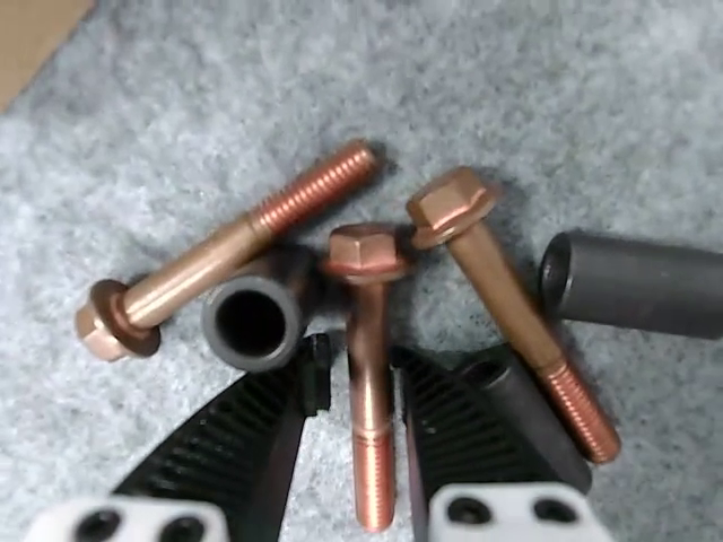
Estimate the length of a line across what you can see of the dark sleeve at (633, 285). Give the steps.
Real span ~ 1.8 cm
Edges: (628, 328), (639, 240)
Span in the image = sqrt((639 - 628)**2 + (328 - 240)**2) = 89 px
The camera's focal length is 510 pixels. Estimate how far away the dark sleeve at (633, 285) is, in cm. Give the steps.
Distance = focal length * real span / span in the image = 510 * 1.8 / 89 = 10.3 cm
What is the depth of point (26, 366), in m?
0.13
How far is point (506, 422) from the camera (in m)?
0.10
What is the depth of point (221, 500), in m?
0.08
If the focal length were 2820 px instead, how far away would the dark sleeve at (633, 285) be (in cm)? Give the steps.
Distance = focal length * real span / span in the image = 2820 * 1.8 / 89 = 57.0 cm
